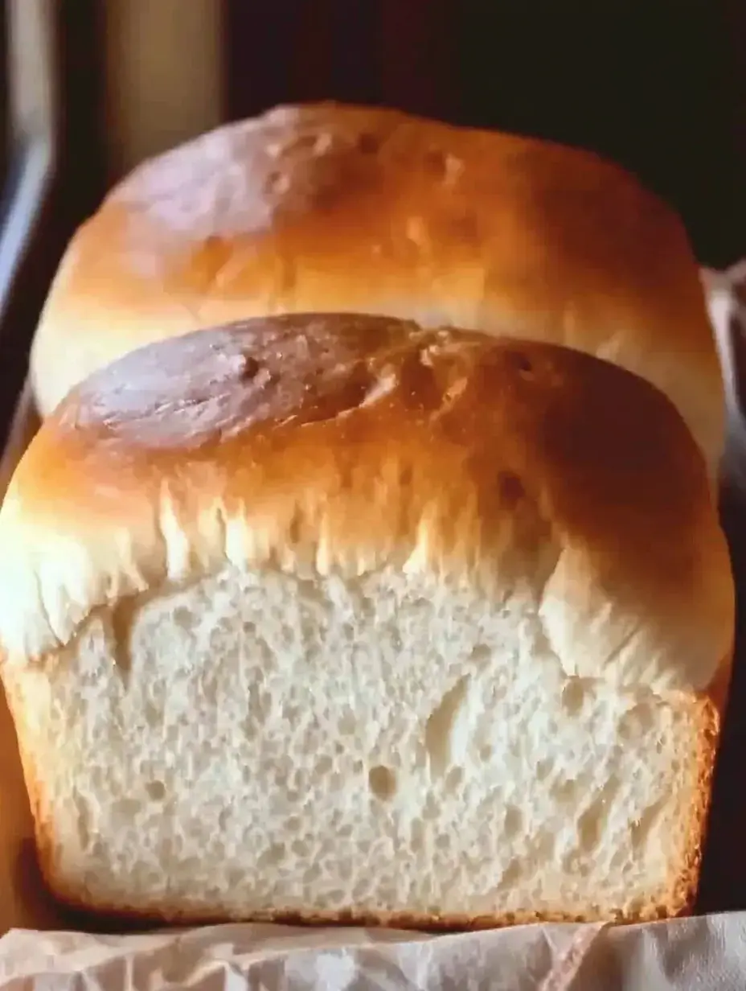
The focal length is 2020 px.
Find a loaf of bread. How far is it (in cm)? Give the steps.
Pixel: (388, 248)
Endpoints: (81, 233), (695, 268)
Apparent size = √((695 - 81)² + (268 - 233)²) = 615 px
Actual size ≈ 10.8 cm
Depth = focal length · actual size / apparent size = 2020 · 10.8 / 615 = 35.5 cm
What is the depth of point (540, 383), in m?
0.307
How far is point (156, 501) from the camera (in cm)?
29.0
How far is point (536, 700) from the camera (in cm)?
29.8
